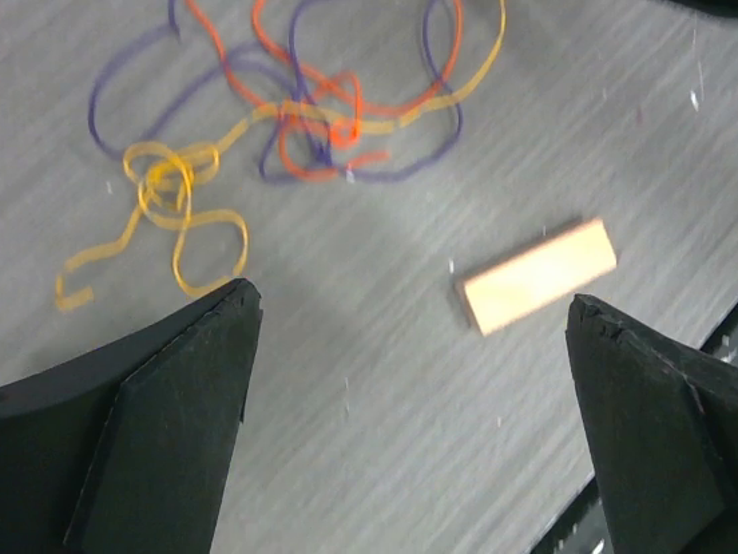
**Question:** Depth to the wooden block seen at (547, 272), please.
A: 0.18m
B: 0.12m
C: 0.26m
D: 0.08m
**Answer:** C

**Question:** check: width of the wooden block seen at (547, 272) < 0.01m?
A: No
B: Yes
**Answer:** A

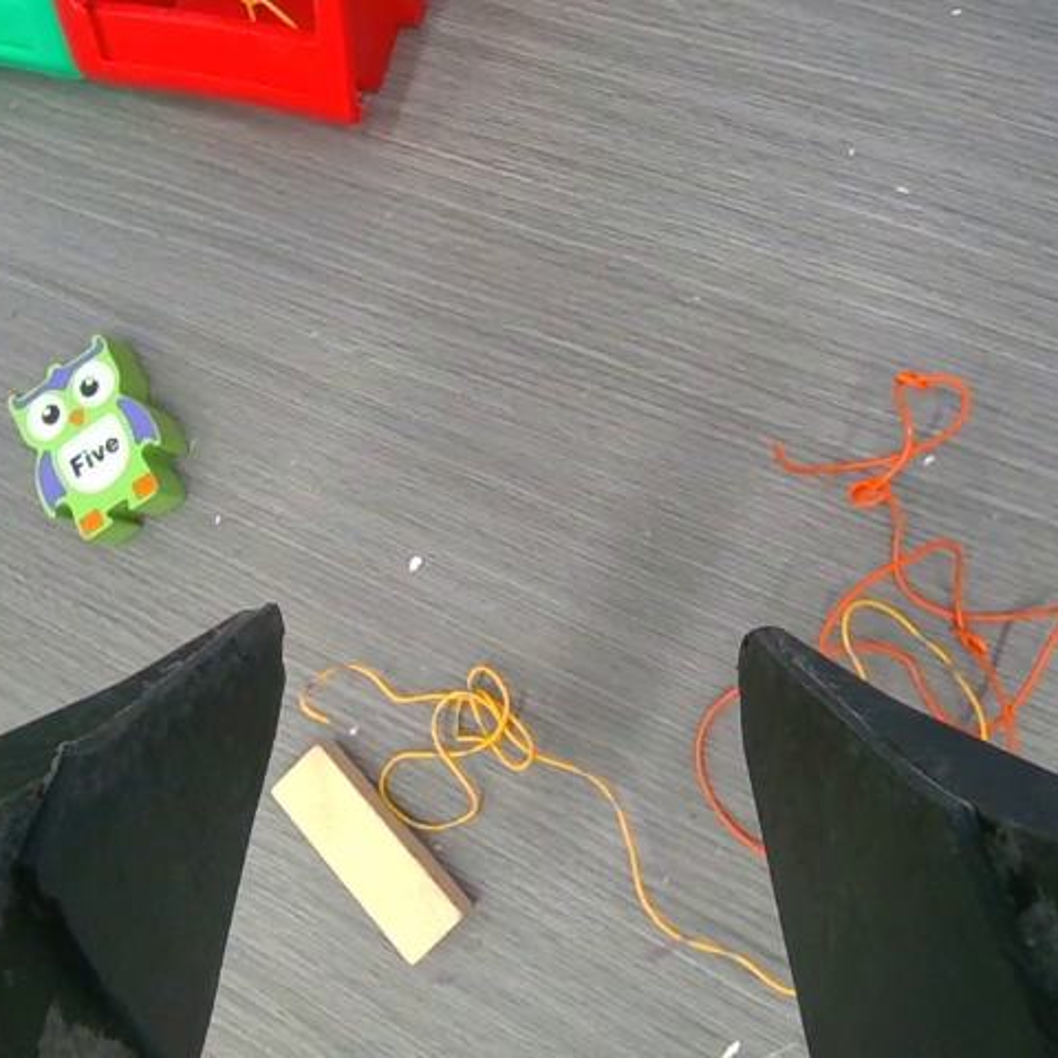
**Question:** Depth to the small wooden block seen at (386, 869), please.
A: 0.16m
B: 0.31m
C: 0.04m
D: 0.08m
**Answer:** B

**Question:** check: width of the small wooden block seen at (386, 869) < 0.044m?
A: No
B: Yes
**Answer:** B

